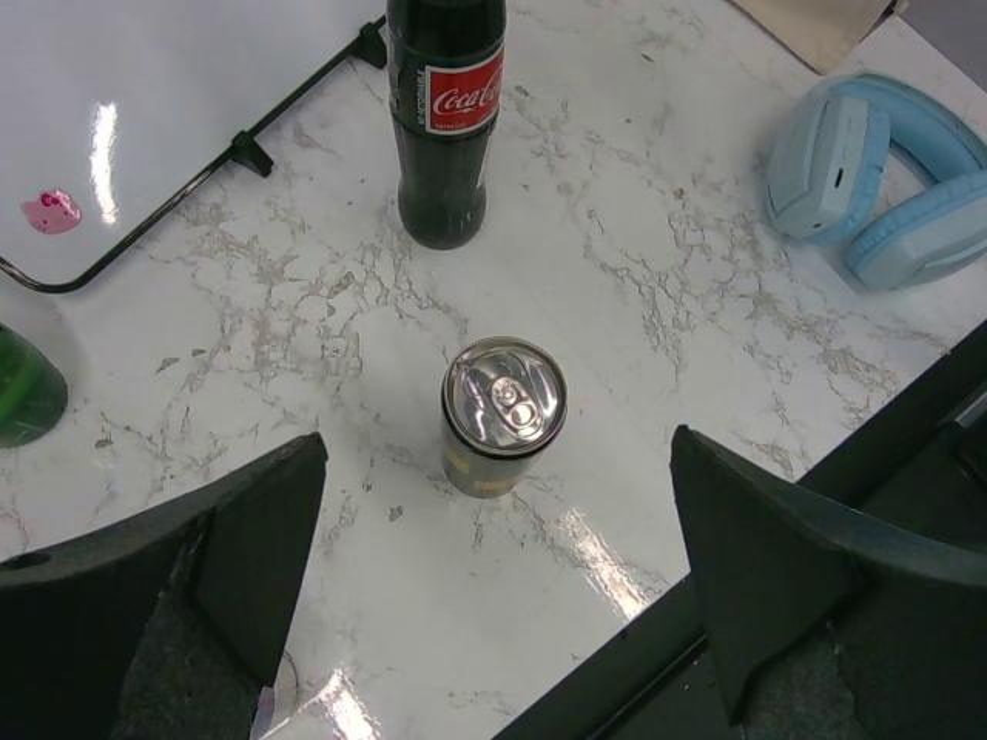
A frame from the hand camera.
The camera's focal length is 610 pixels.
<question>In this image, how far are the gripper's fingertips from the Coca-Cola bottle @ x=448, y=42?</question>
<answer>roughly 228 millimeters</answer>
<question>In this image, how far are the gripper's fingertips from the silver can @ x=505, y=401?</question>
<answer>roughly 114 millimeters</answer>
